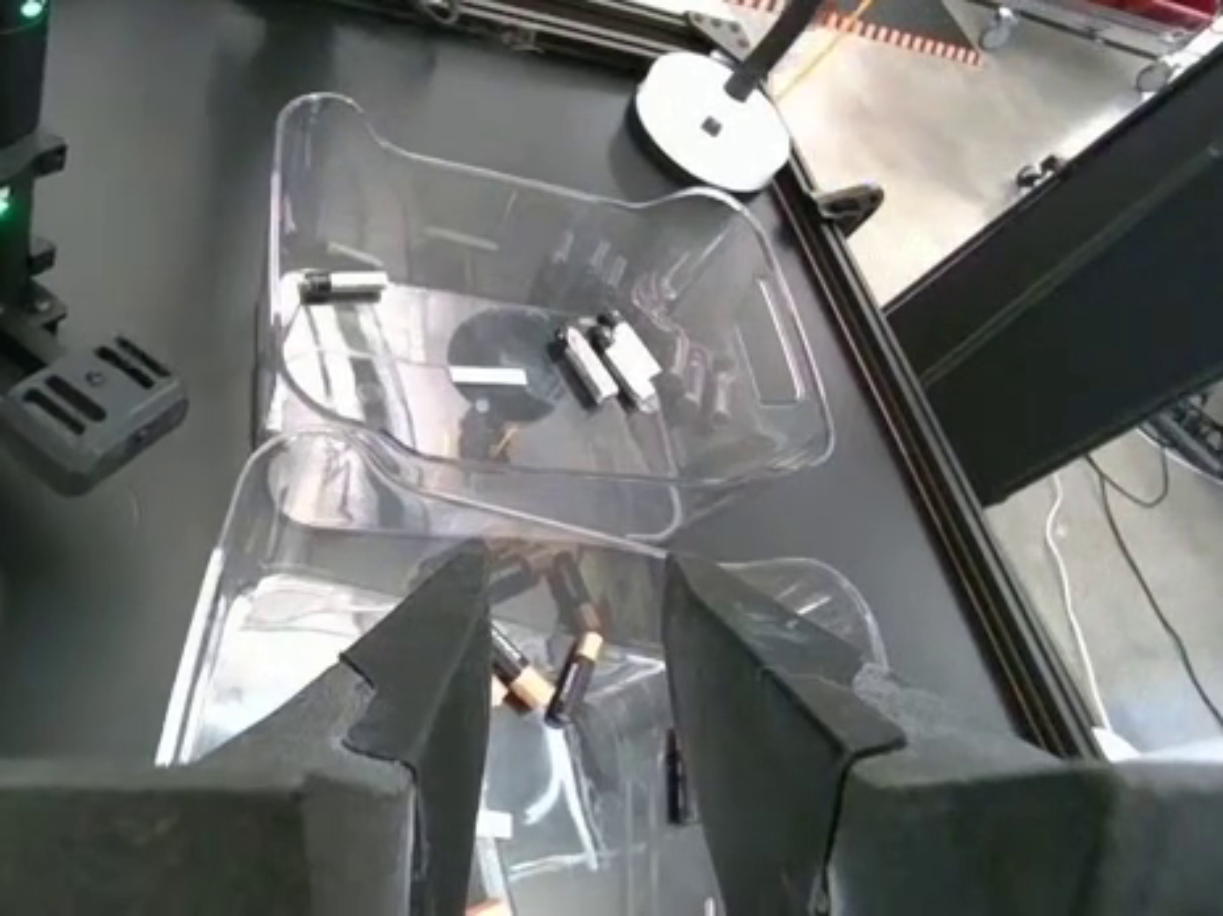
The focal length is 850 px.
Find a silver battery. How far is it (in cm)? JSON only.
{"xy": [574, 348], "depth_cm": 47.4}
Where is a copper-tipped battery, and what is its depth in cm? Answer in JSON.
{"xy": [579, 661], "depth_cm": 37.3}
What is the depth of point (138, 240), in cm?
43.2
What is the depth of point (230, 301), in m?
0.433
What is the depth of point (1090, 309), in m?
1.238
